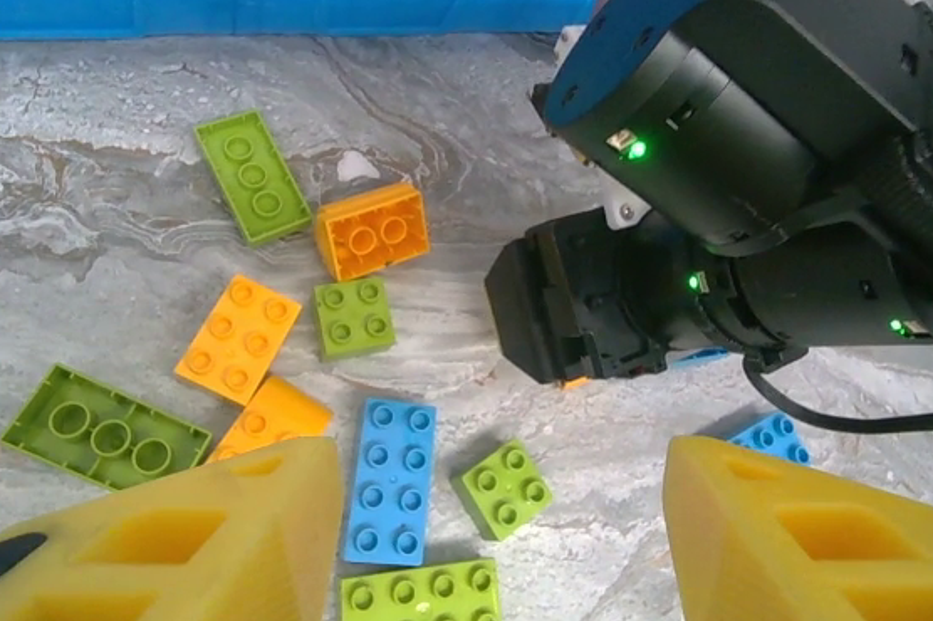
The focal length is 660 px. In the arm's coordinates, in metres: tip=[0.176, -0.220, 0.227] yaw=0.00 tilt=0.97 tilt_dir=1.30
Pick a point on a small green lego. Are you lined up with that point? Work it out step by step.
Small green lego: at (504, 489)
Spot straight below the gripper: (313, 530)
Error right in the image: about 0.076 m
Error up in the image: about 0.017 m
Image right, in the arm's axes = (cos(yaw), sin(yaw)) = (cos(0.00), sin(0.00)) = (1.000, 0.000)
Image up, in the arm's axes = (-sin(yaw), cos(yaw)) = (0.000, 1.000)
Move = error right * image right + error up * image up = 0.076 * (1.000, 0.000) + 0.017 * (0.000, 1.000) = (0.076, 0.017) m
Target = tip + move = (0.176, -0.220) + (0.076, 0.017) = (0.252, -0.203) m
Length of the move = sqrt(0.076^2 + 0.017^2) = 0.078 m
Lined up (within 0.02 m)? 0.078 >= 0.02, so no
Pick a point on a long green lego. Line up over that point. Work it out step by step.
Long green lego: at (109, 427)
Spot straight below the gripper: (313, 530)
Error right in the image: about -0.082 m
Error up in the image: about 0.032 m
Image right, in the arm's axes = (cos(yaw), sin(yaw)) = (cos(0.00), sin(0.00)) = (1.000, 0.000)
Image up, in the arm's axes = (-sin(yaw), cos(yaw)) = (0.000, 1.000)
Move = error right * image right + error up * image up = -0.082 * (1.000, 0.000) + 0.032 * (0.000, 1.000) = (-0.082, 0.032) m
Target = tip + move = (0.176, -0.220) + (-0.082, 0.032) = (0.094, -0.188) m
Length of the move = sqrt((-0.082)^2 + 0.032^2) = 0.088 m
Lined up to begin with (within 0.02 m)? 0.088 >= 0.02, so no
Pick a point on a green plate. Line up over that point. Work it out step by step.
Green plate: at (250, 173)
Spot straight below the gripper: (313, 530)
Error right in the image: about -0.050 m
Error up in the image: about 0.154 m
Image right, in the arm's axes = (cos(yaw), sin(yaw)) = (cos(0.00), sin(0.00)) = (1.000, 0.000)
Image up, in the arm's axes = (-sin(yaw), cos(yaw)) = (0.000, 1.000)
Move = error right * image right + error up * image up = -0.050 * (1.000, 0.000) + 0.154 * (0.000, 1.000) = (-0.050, 0.154) m
Target = tip + move = (0.176, -0.220) + (-0.050, 0.154) = (0.126, -0.066) m
Length of the move = sqrt((-0.050)^2 + 0.154^2) = 0.162 m
Lined up to begin with (within 0.02 m)? 0.162 >= 0.02, so no
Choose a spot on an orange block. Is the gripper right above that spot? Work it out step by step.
Orange block: at (370, 230)
Spot straight below the gripper: (313, 530)
Error right in the image: about 0.006 m
Error up in the image: about 0.125 m
Image right, in the arm's axes = (cos(yaw), sin(yaw)) = (cos(0.00), sin(0.00)) = (1.000, 0.000)
Image up, in the arm's axes = (-sin(yaw), cos(yaw)) = (0.000, 1.000)
Move = error right * image right + error up * image up = 0.006 * (1.000, 0.000) + 0.125 * (0.000, 1.000) = (0.006, 0.125) m
Target = tip + move = (0.176, -0.220) + (0.006, 0.125) = (0.182, -0.095) m
Length of the move = sqrt(0.006^2 + 0.125^2) = 0.125 m
Lined up (within 0.02 m)? 0.125 >= 0.02, so no
